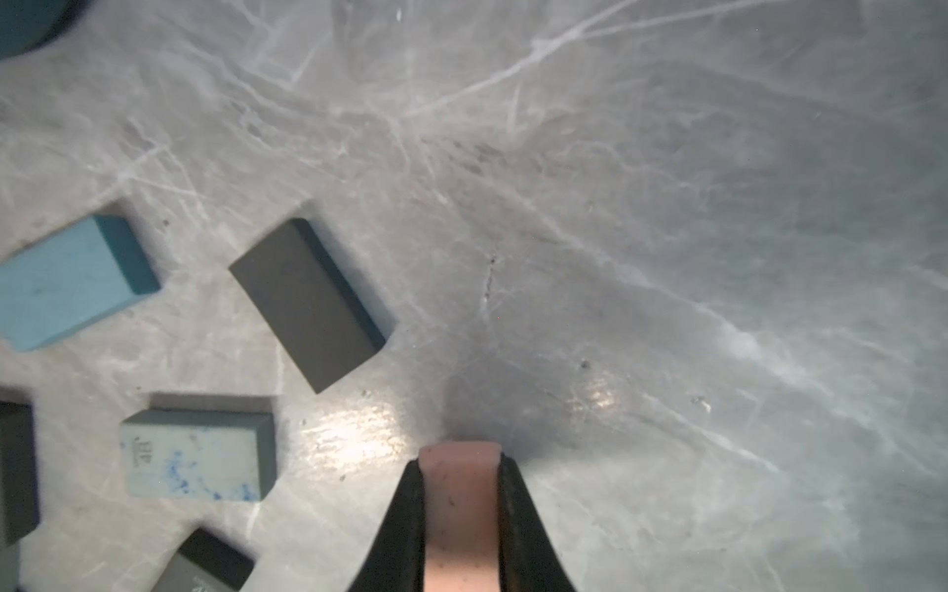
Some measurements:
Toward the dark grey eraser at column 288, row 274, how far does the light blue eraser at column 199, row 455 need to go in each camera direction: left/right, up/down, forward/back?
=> 3.3 centimetres to the right, 5.3 centimetres up and 0.8 centimetres back.
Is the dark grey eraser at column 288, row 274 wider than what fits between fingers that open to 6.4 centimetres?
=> No.
